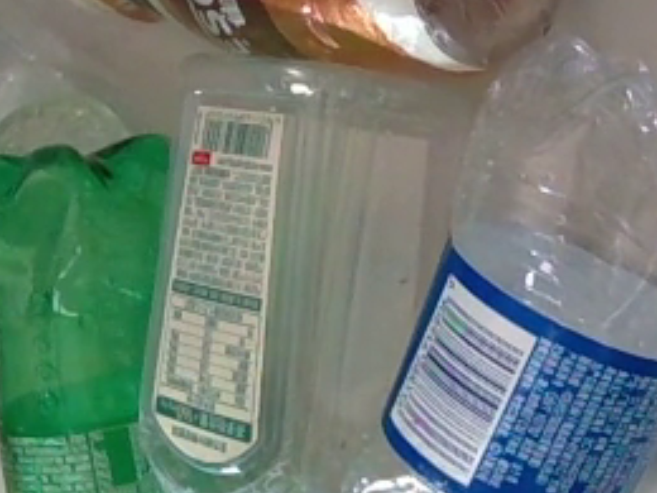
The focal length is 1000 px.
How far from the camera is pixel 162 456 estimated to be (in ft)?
0.768

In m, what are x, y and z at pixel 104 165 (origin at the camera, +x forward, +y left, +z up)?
(0.258, 0.055, 0.020)

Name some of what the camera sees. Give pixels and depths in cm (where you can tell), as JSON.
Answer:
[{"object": "blue-capped bottle", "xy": [564, 370], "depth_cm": 17.5}, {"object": "clear bottle", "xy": [238, 370]}]

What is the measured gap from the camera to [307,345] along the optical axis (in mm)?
214

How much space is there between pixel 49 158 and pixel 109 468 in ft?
0.254

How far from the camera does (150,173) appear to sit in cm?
25.9

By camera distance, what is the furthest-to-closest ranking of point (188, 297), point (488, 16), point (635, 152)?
1. point (188, 297)
2. point (488, 16)
3. point (635, 152)

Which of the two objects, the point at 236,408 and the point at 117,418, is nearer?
the point at 236,408

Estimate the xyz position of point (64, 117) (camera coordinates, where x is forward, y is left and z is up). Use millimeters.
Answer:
(285, 71, 36)

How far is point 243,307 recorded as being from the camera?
217mm

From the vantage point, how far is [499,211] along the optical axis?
0.179 metres

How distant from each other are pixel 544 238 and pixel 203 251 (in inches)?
3.24

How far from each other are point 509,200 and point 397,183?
0.052 m

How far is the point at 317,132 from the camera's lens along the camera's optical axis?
0.689 ft

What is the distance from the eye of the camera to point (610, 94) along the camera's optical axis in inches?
6.69

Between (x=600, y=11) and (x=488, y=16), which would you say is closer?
(x=488, y=16)

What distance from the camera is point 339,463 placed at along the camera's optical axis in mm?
219

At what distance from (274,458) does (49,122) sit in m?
0.121
